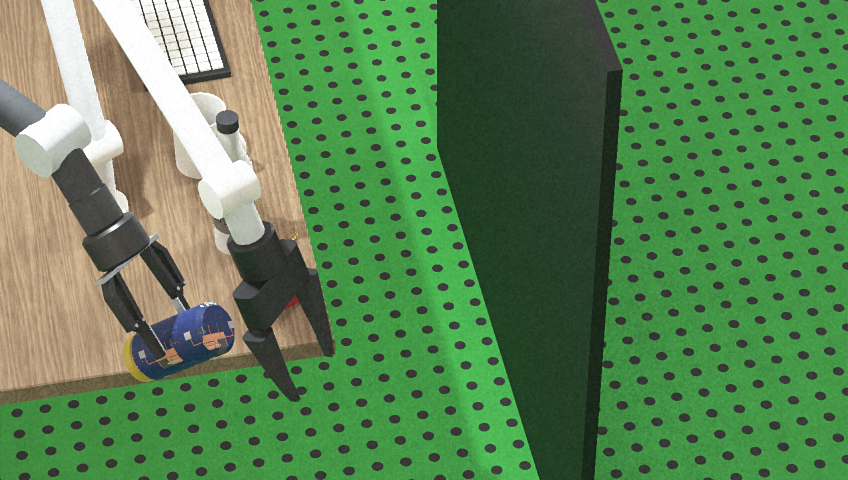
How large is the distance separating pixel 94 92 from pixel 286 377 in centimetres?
52.5

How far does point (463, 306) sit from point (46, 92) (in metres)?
0.909

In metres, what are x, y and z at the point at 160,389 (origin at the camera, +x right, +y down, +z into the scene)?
(-0.438, 0.248, 4.177)

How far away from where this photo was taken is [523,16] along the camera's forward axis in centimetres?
361.3

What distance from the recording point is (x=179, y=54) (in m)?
3.781

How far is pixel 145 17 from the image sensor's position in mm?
3845

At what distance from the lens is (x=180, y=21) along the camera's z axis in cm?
383.6

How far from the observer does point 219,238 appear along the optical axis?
3.490 m

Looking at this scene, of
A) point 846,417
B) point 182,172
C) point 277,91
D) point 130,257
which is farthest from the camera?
point 277,91

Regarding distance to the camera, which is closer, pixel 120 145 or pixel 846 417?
pixel 120 145

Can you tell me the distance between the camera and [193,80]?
3753 millimetres

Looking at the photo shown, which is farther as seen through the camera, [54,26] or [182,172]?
[182,172]

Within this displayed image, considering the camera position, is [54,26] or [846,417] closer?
[54,26]

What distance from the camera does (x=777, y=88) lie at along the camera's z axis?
15.452ft

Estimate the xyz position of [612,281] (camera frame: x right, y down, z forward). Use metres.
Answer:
(0.326, 0.072, 4.352)

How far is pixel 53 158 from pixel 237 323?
0.642 meters

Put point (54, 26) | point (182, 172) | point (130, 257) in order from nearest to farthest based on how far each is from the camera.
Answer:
point (130, 257) → point (54, 26) → point (182, 172)

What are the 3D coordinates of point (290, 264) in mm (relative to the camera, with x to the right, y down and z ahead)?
(-166, 30, 3122)

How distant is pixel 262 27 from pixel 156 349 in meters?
2.039

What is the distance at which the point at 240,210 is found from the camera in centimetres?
303.6

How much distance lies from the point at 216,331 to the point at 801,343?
1.635 m

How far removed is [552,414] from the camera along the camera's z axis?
12.598 feet

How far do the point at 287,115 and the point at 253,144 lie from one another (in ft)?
3.281
